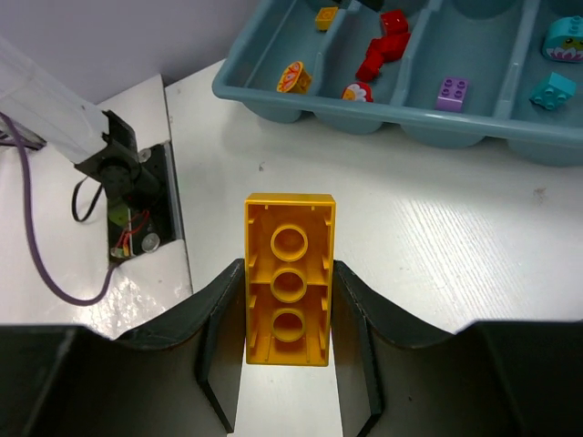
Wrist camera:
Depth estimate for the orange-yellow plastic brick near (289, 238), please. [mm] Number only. 131
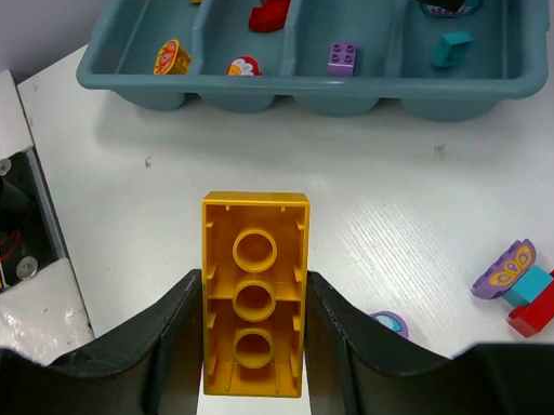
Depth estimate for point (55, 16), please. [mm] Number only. 660
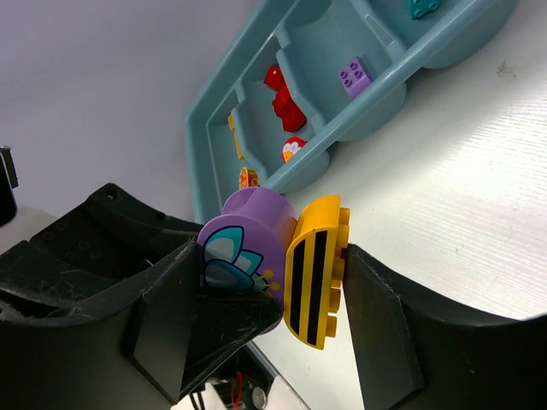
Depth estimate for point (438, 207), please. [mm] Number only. 345
